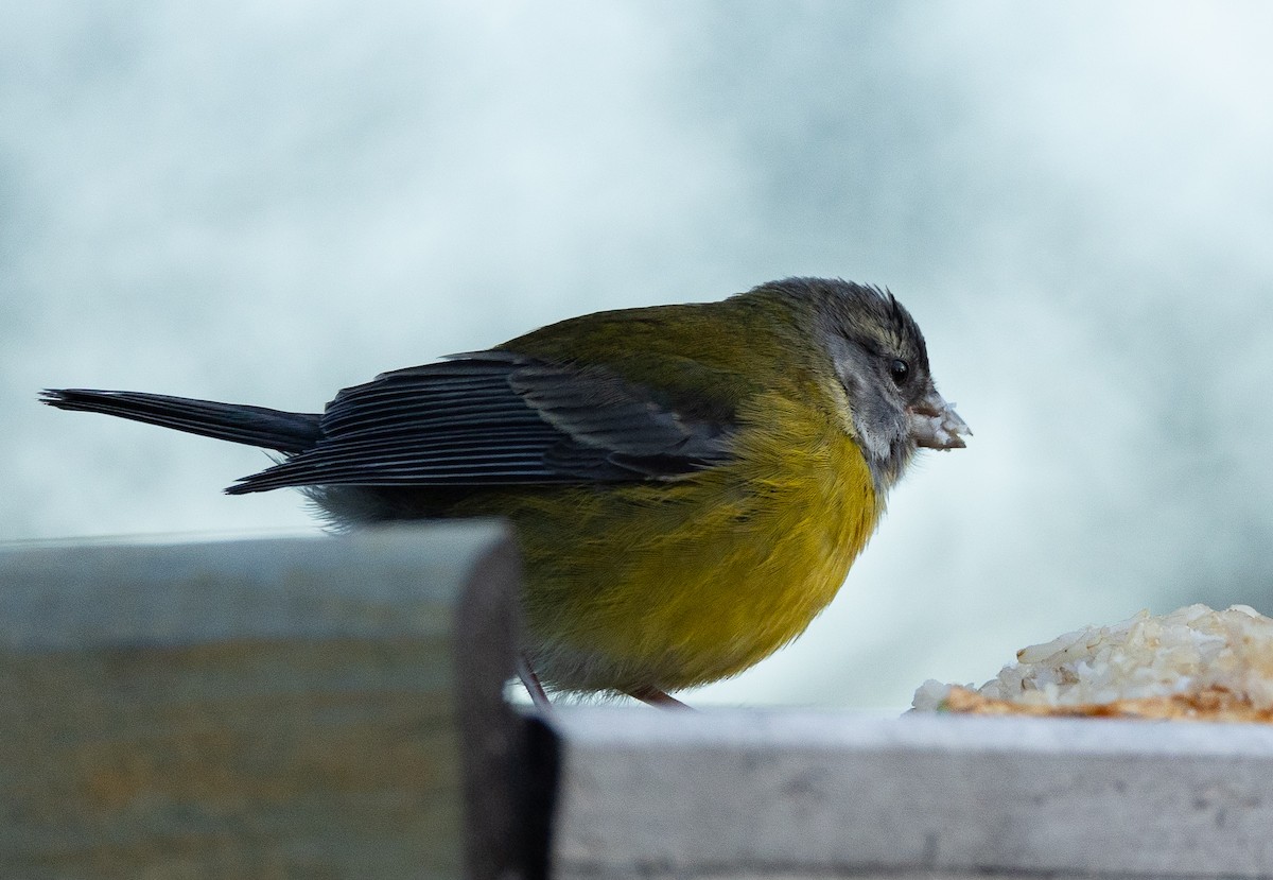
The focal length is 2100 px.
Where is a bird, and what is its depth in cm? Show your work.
Position in the image: (626, 469)
Edges: (53, 406), (963, 444)
Apparent span = sqrt((963 - 53)**2 + (444 - 406)**2) = 911 px
Actual span ~ 14.9 cm
Depth = focal length * actual span / apparent span = 2100 * 14.9 / 911 = 34.3 cm
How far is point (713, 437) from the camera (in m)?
0.339
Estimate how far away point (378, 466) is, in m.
0.338
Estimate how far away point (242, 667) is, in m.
0.195
